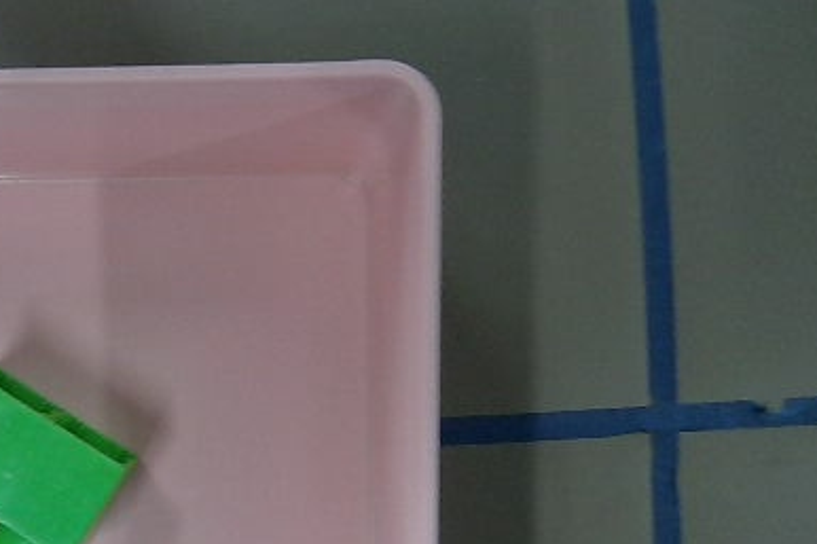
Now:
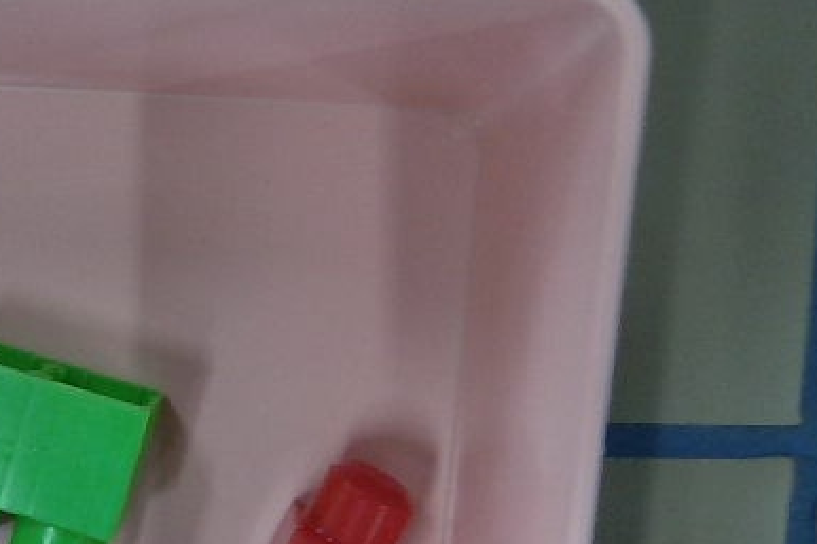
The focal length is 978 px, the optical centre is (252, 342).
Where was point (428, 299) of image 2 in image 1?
[339, 320]
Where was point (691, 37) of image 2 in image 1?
[527, 105]
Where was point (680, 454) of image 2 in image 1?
[556, 435]
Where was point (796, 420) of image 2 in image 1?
[648, 401]
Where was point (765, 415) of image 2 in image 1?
[622, 399]
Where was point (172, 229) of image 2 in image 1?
[131, 277]
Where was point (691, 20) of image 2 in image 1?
[525, 92]
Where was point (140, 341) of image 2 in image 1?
[110, 369]
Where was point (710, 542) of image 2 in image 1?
[589, 509]
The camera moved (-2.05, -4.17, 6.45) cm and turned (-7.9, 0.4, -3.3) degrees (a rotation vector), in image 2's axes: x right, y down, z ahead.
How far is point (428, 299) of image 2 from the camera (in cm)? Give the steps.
In image 1: (339, 320)
Lens distortion: small
With the camera's turn undone = (339, 320) rotated by (7.9, -0.4, 3.3) degrees = (338, 189)
Parallax in y = 189 - 299 = -110 px
Pixels from centre = 189 - 342 = -153 px
Depth = (focal length * move down - pixels from centre * move ahead) / parallax = (978 * (-4.17) - (-153) * 6.45) / (-110) = (-4078.26 - (-986.85)) / (-110) = -3091.41 / (-110) = 28.1 cm
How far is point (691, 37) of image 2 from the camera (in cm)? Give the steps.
In image 1: (527, 105)
Lens distortion: small
With the camera's turn undone = (527, 105) rotated by (7.9, -0.4, 3.3) degrees = (549, -26)
Parallax in x = 549 - 691 = -142 px
Pixels from centre = 549 - 252 = 297 px
Depth = (focal length * move right - pixels from centre * move ahead) / parallax = (978 * (-2.05) - 297 * 6.45) / (-142) = (-2004.9 - 1915.65) / (-142) = -3920.55 / (-142) = 27.6 cm
